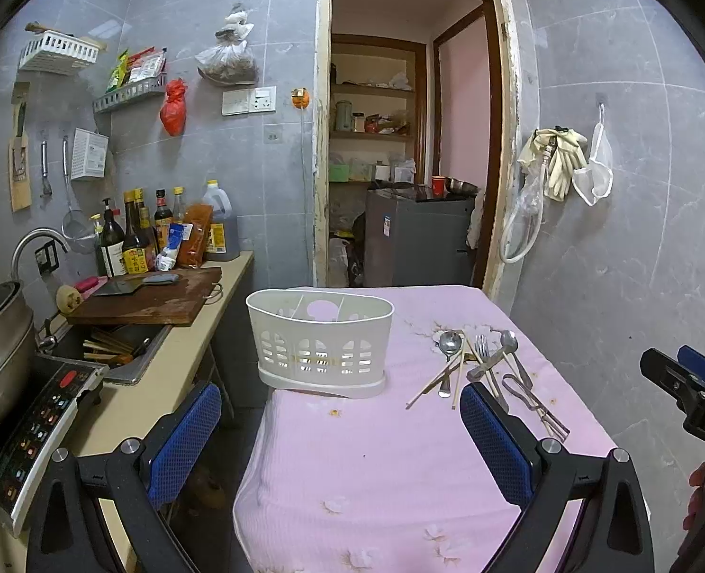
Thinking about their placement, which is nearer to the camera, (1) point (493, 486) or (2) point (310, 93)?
(1) point (493, 486)

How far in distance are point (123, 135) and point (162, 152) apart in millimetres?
195

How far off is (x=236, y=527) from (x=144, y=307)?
48.3cm

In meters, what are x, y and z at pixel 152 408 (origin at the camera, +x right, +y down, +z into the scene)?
(-0.271, 0.164, 0.303)

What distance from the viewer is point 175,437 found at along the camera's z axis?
6.7 centimetres

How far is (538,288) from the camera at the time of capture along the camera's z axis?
97.9 cm

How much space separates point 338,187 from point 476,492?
6.803 feet

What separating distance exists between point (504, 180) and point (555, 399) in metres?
0.894

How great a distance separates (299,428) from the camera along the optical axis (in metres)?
0.325

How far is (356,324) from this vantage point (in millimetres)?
329

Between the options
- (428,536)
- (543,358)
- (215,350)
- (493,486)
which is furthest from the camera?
(215,350)

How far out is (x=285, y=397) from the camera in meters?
0.372

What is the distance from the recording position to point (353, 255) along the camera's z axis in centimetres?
200.2

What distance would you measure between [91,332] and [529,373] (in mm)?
912

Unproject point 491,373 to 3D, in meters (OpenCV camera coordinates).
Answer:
(0.226, 0.137, 0.420)

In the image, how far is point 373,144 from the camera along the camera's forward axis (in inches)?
81.44

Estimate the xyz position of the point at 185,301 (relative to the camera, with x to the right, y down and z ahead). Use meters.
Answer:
(-0.342, 0.027, 0.531)

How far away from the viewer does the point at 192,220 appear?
0.758 m

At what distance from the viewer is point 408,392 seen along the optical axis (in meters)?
0.391

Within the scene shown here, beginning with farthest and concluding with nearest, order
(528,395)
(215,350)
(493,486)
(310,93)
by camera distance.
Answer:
(215,350), (310,93), (528,395), (493,486)

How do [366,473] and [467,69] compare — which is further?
[467,69]

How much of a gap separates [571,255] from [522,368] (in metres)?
0.643

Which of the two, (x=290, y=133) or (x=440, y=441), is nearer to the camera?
(x=440, y=441)
